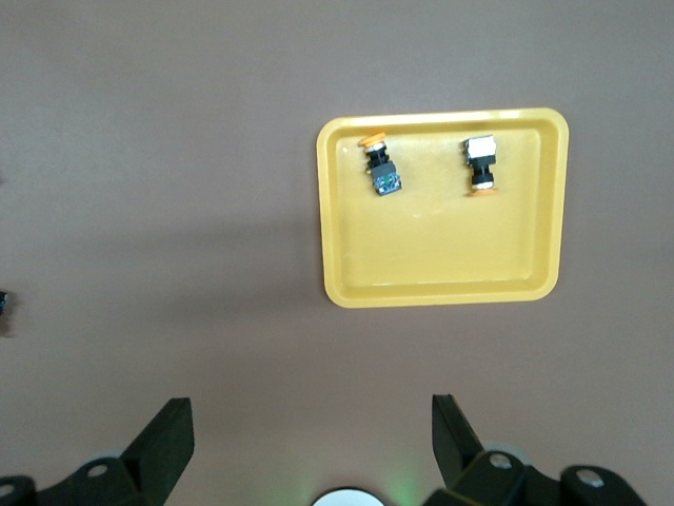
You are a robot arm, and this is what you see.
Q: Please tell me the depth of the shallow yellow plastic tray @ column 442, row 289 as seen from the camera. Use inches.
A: Around 23.6 inches
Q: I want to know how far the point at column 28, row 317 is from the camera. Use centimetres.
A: Around 63.1 centimetres
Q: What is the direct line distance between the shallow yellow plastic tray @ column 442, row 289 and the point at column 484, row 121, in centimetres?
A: Around 23.9 centimetres
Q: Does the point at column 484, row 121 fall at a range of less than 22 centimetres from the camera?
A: No
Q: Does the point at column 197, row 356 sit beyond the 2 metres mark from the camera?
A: No
